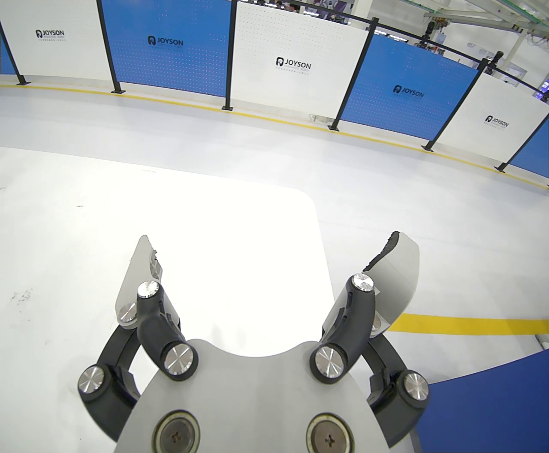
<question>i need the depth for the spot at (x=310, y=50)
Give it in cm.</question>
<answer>~213.5 cm</answer>
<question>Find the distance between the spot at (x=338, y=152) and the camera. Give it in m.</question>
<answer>~2.283 m</answer>
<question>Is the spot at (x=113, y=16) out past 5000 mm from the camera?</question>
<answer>no</answer>
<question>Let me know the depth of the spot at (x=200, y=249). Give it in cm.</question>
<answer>~32.3 cm</answer>
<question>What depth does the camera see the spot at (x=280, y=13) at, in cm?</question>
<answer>~193.2 cm</answer>
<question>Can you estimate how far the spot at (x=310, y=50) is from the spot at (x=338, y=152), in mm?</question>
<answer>~1127 mm</answer>
